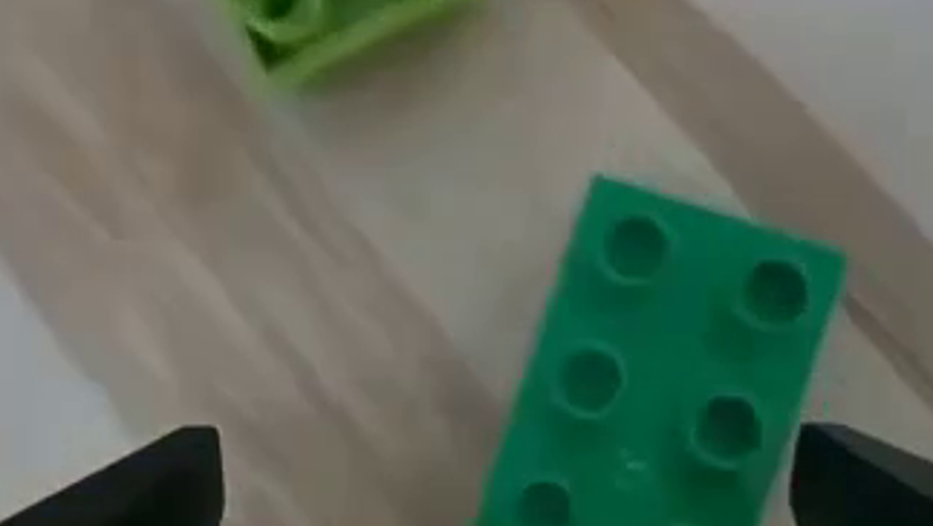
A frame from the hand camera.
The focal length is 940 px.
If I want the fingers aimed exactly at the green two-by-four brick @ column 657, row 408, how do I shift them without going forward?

right by 1.6cm, up by 0.7cm

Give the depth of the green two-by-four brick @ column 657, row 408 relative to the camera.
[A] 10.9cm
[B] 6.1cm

[A]

